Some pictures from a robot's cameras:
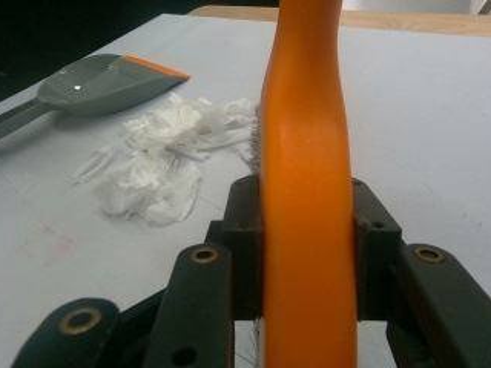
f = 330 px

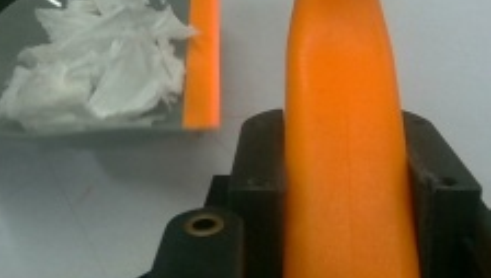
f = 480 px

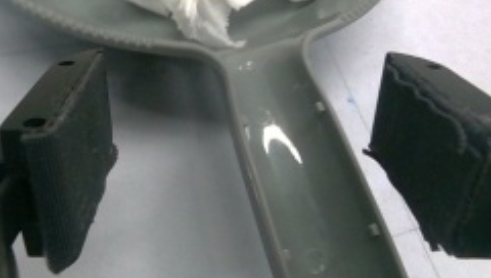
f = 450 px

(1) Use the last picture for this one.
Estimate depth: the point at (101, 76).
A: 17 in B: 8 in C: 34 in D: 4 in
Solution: D
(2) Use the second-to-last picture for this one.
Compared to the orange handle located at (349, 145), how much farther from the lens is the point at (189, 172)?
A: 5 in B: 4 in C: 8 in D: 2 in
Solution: C
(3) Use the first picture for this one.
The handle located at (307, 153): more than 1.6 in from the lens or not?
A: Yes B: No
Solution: A
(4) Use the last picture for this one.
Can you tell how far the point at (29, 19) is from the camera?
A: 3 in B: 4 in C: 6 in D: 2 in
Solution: C
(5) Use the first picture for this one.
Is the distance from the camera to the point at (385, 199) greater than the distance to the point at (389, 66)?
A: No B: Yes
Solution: A
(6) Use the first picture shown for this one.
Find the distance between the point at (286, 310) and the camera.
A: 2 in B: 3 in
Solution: B
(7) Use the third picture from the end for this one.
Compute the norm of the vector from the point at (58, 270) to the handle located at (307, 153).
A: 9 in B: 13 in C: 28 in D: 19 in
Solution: A
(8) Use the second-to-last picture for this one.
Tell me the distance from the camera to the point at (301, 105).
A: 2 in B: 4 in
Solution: B
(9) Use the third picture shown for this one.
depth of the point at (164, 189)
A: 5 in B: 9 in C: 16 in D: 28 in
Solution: A
